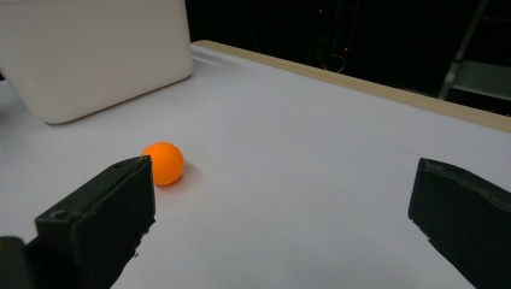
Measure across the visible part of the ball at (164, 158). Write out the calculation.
Real span ≈ 4.1 cm
Edge pixels: (158, 142), (174, 184)
Span in the image = √((174 - 158)² + (184 - 142)²) = 45 px
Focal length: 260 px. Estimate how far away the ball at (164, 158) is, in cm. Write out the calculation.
Depth = focal length × real span / span in the image = 260 × 4.1 / 45 = 23.7 cm
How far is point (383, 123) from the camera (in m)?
0.312
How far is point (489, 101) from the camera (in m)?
1.243
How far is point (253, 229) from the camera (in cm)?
20.5
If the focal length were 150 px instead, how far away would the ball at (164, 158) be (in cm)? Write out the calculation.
Depth = focal length × real span / span in the image = 150 × 4.1 / 45 = 13.7 cm
